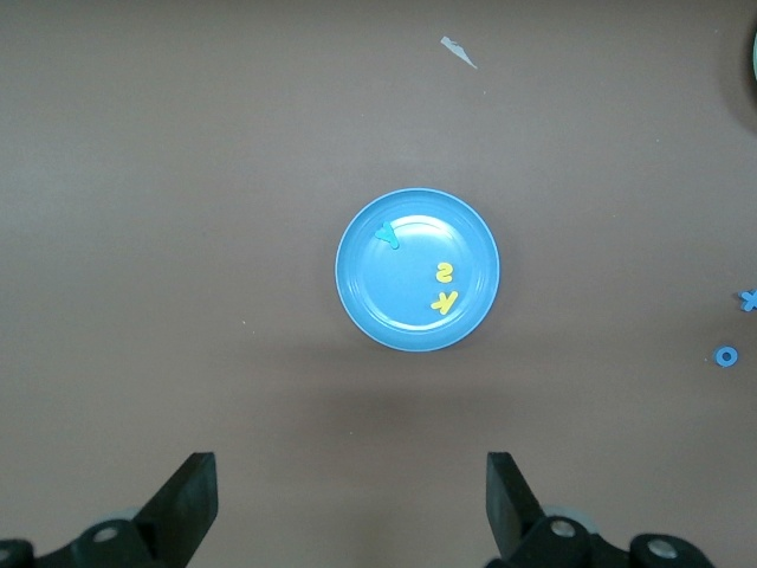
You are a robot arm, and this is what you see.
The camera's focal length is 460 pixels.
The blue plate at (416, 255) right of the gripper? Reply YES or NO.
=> YES
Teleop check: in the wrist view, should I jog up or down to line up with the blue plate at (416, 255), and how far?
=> 6.9 cm up in the wrist view.
